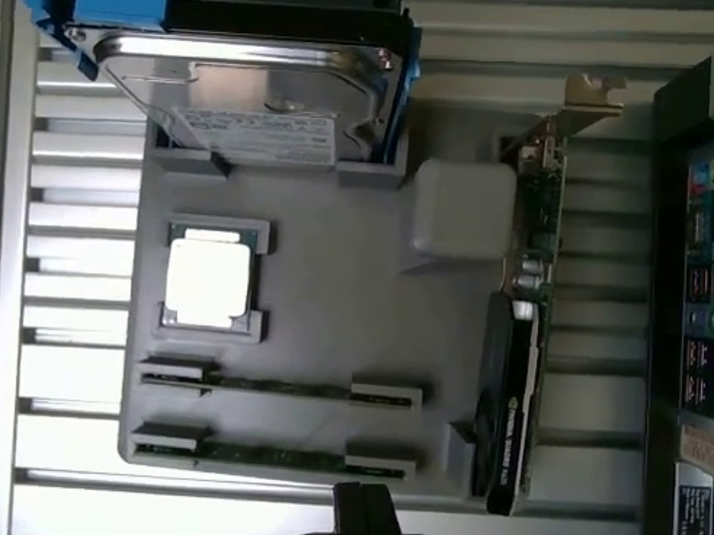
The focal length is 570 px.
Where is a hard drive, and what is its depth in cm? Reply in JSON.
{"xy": [253, 73], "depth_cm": 17.6}
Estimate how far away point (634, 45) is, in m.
0.311
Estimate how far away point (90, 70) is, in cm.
19.0
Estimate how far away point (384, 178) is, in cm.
28.0
